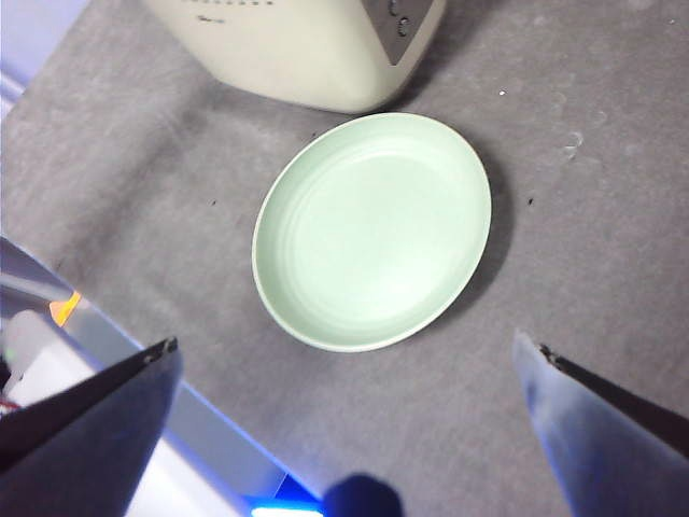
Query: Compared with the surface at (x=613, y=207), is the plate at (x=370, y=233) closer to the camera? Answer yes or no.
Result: No
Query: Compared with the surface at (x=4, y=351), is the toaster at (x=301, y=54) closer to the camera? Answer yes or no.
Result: Yes
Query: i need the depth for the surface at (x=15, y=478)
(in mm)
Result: 71 millimetres
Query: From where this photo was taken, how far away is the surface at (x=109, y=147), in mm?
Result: 590 millimetres
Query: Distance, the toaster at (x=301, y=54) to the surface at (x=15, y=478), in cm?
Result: 35 centimetres
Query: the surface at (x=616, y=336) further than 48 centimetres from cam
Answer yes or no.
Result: No
